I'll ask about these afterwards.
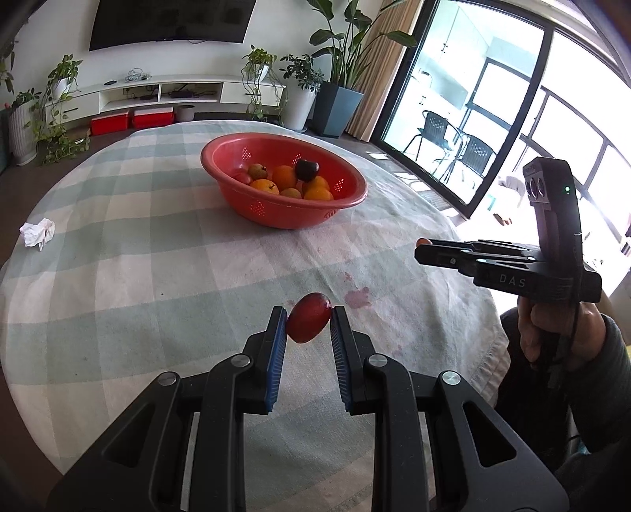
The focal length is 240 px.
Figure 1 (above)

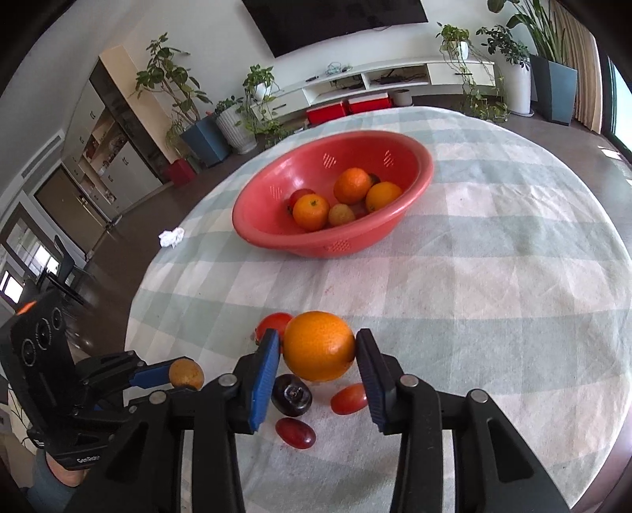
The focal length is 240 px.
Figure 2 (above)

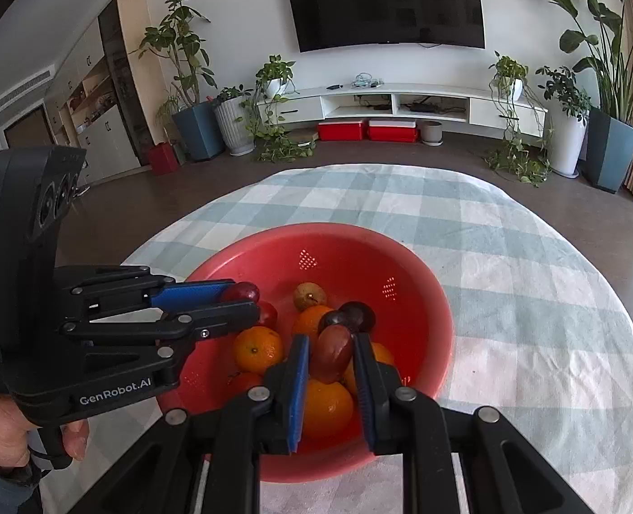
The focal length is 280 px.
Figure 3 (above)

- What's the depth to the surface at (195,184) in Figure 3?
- 78.0 inches
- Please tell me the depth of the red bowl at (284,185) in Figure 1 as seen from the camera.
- 11.3 inches
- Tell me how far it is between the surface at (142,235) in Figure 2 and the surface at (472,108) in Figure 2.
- 130.9 inches
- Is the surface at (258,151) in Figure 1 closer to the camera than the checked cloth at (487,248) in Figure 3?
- no
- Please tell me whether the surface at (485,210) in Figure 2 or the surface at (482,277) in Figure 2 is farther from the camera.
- the surface at (485,210) in Figure 2
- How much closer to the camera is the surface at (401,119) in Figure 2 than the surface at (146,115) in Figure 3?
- 75.9 inches
